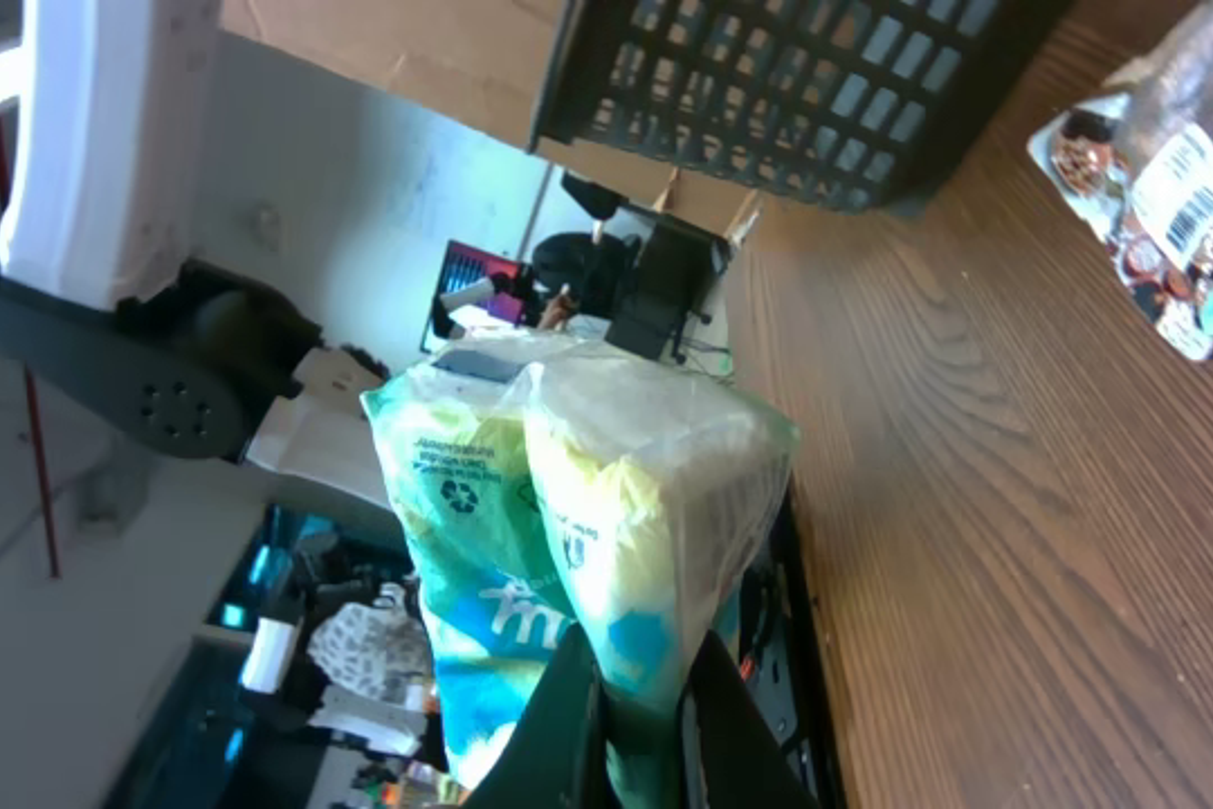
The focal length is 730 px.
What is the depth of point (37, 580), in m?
3.64
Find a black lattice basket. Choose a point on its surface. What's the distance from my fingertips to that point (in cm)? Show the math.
Where the fingertips would meet: pixel (665, 669), depth: about 9.5 cm
Black lattice basket: pixel (821, 100), depth: about 47.9 cm
Forward = object depth - fingertip depth = 47.9 - 9.5 = 38.4 cm
Right of the fingertips: about 10.2 cm
Down from the fingertips: about -23.4 cm
Straight-line distance = sqrt(forward^2 + right^2 + down^2) = sqrt(38.4^2 + 10.2^2 + (-23.4)^2) = 46.1 cm
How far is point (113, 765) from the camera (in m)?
3.48
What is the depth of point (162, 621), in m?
3.92
